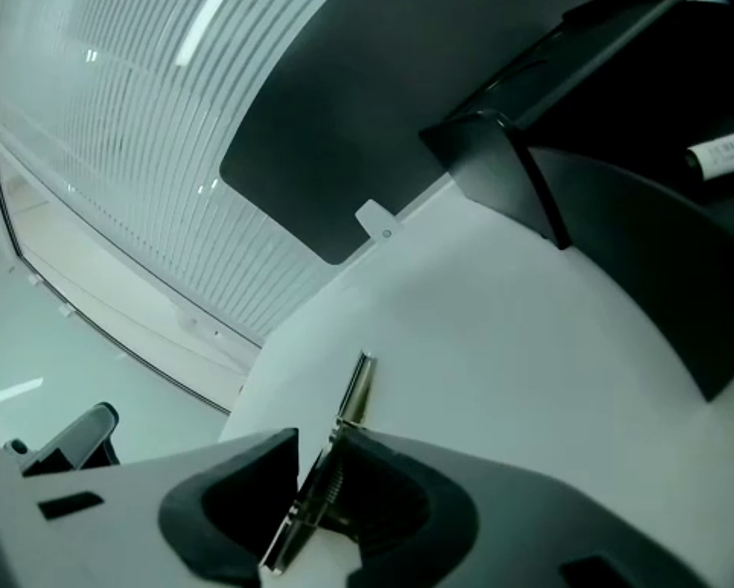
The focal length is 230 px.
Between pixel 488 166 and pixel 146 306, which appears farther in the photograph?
pixel 146 306

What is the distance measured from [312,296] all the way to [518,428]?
407 mm

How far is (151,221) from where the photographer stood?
35.9 centimetres

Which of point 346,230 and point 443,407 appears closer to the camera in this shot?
point 443,407

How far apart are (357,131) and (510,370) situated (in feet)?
0.922

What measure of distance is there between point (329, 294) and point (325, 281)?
5.1 centimetres

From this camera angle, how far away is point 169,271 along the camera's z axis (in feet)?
1.450

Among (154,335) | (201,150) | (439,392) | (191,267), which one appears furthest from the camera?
(154,335)

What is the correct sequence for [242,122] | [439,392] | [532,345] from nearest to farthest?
[532,345] → [439,392] → [242,122]

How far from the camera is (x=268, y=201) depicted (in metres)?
0.306

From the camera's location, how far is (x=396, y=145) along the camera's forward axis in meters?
0.257

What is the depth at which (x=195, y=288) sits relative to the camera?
471 millimetres

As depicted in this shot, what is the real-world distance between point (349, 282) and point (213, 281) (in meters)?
0.339

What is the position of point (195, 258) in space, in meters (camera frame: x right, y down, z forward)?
(-0.367, -0.088, 0.414)

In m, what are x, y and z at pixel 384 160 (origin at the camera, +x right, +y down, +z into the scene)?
(0.026, -0.163, 0.269)

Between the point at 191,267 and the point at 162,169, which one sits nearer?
the point at 162,169

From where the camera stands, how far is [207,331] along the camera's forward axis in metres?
1.434

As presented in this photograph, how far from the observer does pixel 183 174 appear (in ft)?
0.994

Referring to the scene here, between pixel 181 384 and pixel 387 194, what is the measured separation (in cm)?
147.0

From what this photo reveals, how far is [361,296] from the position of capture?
0.906ft

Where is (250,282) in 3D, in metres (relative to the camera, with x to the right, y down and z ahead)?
(-0.244, -0.028, 0.445)

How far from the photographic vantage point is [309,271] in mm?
410

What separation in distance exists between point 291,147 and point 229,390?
67.40 inches
